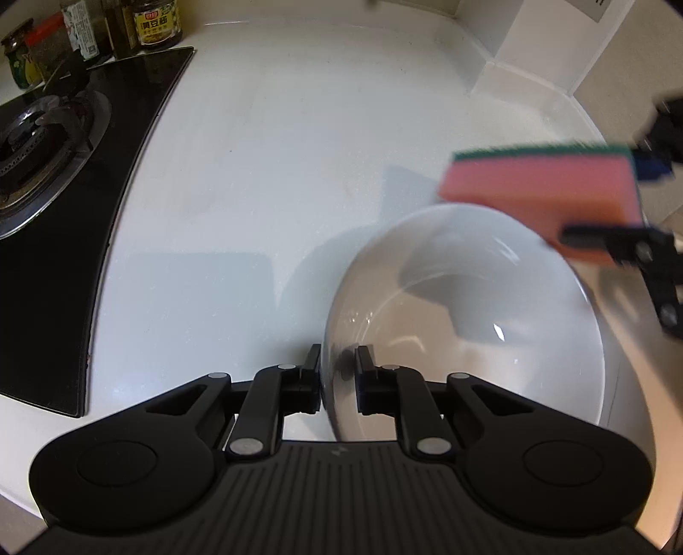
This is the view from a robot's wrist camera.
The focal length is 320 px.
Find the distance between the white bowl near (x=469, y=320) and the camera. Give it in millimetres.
178
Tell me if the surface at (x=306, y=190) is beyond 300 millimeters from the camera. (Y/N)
N
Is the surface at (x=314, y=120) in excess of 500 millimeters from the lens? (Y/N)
N
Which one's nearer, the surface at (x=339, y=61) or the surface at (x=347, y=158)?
surface at (x=347, y=158)
